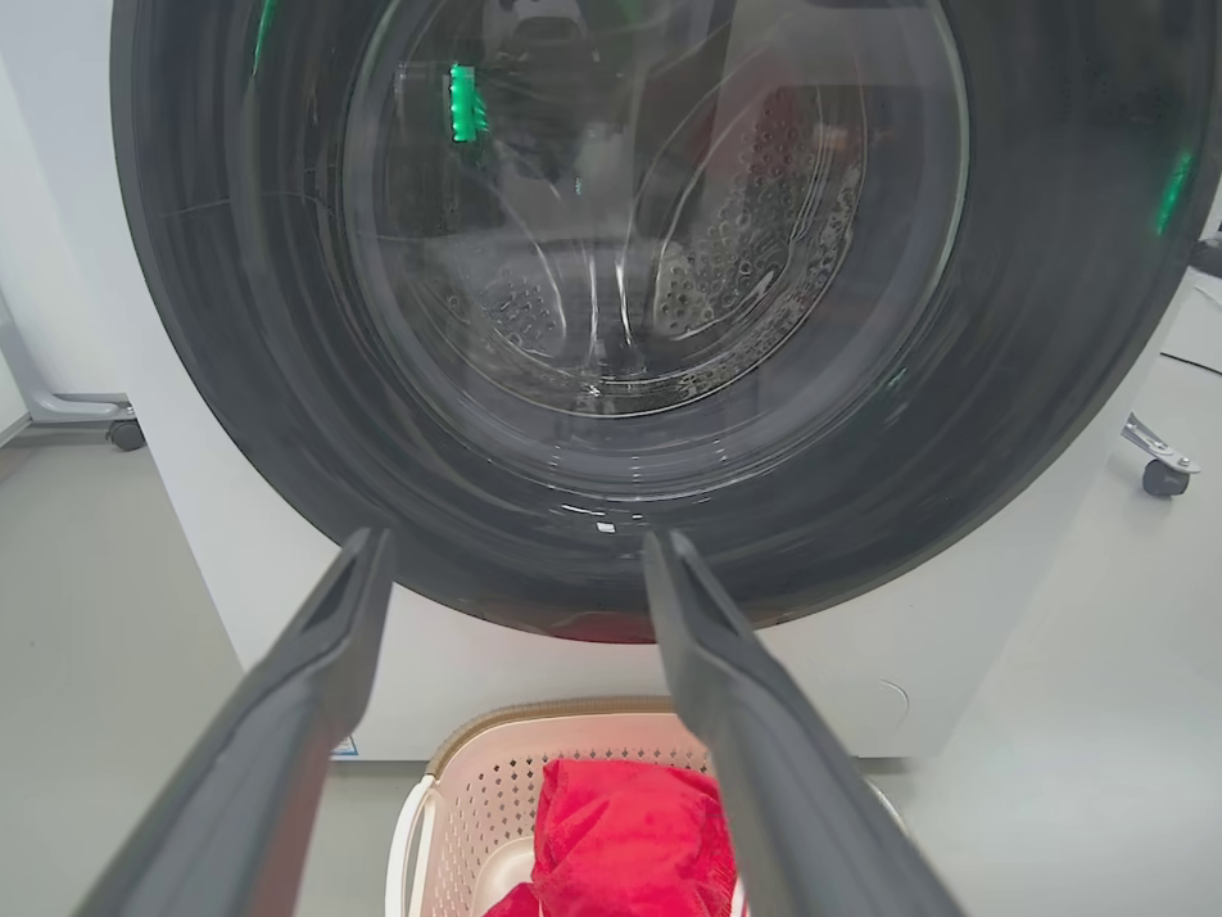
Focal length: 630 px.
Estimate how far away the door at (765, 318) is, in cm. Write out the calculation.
Real size ≈ 47.1 cm
Edge pixels: (161, 318), (1161, 318)
Size in the image = 1161 - 161 = 1000 px
Depth = focal length · real size / size in the image = 630 · 47.1 / 1000 = 29.7 cm
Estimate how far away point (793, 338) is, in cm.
34.8
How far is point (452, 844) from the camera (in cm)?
42.9
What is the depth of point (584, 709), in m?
0.448
